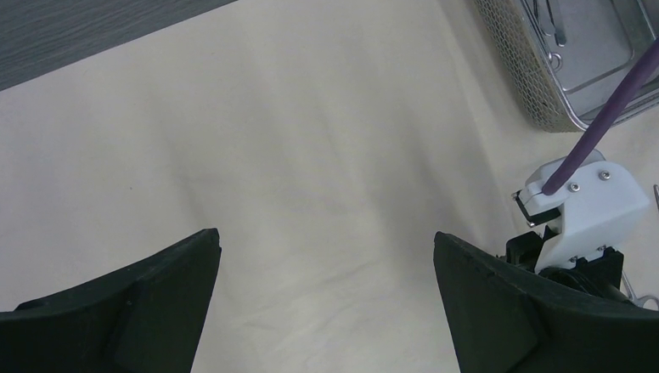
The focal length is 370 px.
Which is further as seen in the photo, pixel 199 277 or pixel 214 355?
pixel 214 355

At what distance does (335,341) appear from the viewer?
0.373m

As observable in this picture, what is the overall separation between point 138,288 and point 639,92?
18.23 inches

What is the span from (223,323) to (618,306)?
0.359 metres

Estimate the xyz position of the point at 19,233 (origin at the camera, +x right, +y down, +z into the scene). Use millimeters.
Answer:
(-311, 47, 365)

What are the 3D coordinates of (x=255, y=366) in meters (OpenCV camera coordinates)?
(-0.076, 0.185, 0.371)

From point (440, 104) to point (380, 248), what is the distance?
15.9cm

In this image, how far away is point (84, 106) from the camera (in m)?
0.367

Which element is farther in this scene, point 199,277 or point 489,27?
point 489,27

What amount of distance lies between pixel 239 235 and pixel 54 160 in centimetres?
20.0

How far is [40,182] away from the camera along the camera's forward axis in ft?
1.200

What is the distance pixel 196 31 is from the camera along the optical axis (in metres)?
0.370

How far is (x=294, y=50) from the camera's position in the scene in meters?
0.372

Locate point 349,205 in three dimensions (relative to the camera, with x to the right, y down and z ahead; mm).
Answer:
(20, 19, 373)

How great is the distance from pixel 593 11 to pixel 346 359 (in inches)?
17.20

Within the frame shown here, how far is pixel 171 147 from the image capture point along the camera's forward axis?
369mm

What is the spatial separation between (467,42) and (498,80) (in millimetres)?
50

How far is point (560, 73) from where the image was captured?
0.373 metres

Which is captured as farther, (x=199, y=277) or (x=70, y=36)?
(x=70, y=36)

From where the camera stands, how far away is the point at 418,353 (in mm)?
375

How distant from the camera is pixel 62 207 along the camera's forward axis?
0.366 metres
